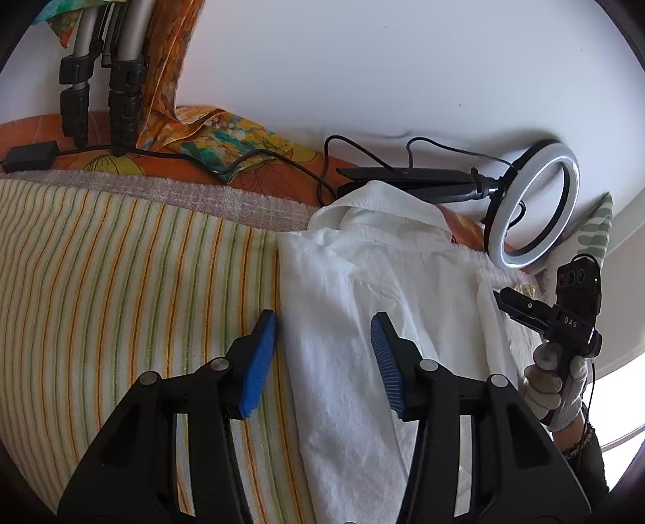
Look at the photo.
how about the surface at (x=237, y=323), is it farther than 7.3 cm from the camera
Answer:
yep
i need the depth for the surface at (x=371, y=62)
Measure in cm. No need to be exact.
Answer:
around 14 cm
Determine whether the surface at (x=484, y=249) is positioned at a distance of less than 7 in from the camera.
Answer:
nope
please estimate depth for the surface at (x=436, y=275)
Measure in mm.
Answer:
around 203 mm
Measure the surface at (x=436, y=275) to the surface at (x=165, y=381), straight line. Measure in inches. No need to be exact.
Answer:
around 8 in
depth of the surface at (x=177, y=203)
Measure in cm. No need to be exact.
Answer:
around 12 cm
